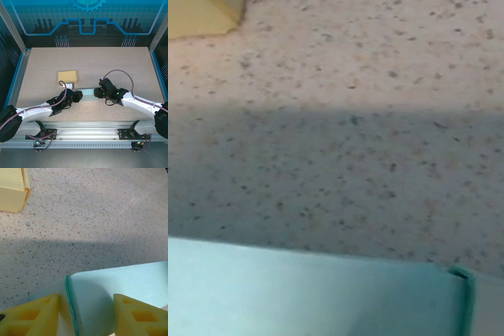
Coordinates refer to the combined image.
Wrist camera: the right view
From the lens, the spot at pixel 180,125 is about 27.2 centimetres away.
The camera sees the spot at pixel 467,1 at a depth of 21.0 centimetres.
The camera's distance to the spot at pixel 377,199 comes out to 20.9 centimetres.
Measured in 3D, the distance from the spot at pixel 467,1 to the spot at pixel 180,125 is 15.8 centimetres.
